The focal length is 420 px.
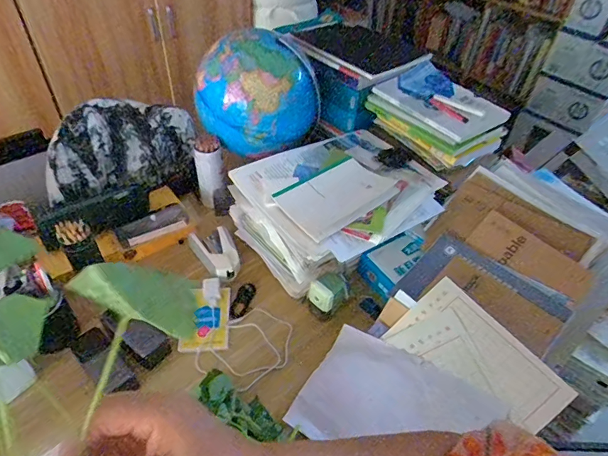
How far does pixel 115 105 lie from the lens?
0.858 metres

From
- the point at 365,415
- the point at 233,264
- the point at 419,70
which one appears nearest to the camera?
the point at 365,415

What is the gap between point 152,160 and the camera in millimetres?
963

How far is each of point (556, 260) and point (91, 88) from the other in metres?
1.359

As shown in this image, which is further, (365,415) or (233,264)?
(233,264)

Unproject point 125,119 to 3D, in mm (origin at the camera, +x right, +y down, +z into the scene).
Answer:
(-378, -230, 886)

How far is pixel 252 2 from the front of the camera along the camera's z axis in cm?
149.2

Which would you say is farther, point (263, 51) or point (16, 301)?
point (263, 51)

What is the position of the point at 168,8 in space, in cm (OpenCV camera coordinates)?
(-42.4, -68.8, 130.9)

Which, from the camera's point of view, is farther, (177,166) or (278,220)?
(177,166)

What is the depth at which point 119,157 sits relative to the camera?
0.914 m

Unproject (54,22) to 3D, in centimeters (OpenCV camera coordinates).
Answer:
(-69.8, -57.3, 116.8)

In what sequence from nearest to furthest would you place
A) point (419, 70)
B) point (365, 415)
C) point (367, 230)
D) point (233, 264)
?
point (365, 415) → point (367, 230) → point (233, 264) → point (419, 70)

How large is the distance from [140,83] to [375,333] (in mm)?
1133

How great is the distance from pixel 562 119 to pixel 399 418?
1489 millimetres

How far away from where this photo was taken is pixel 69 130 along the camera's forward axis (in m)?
0.832

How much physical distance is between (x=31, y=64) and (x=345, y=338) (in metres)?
1.174

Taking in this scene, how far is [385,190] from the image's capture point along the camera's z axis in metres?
0.819

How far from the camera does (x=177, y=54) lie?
4.593ft

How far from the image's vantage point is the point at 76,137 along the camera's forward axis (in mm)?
844

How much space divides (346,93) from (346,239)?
0.396 meters

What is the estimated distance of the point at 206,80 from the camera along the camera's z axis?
0.899 meters

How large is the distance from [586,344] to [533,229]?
553 mm
